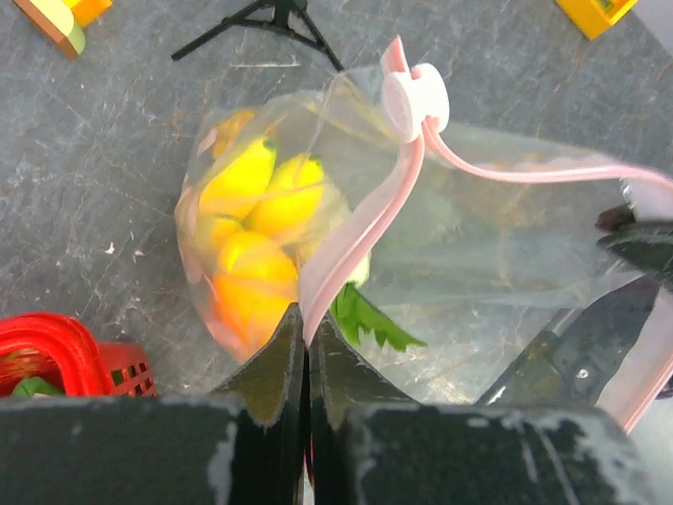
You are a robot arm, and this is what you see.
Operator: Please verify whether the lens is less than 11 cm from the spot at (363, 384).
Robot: Yes
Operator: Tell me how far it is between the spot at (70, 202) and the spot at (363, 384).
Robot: It comes to 40.8 cm.
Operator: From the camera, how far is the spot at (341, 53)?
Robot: Close to 46.1 cm.
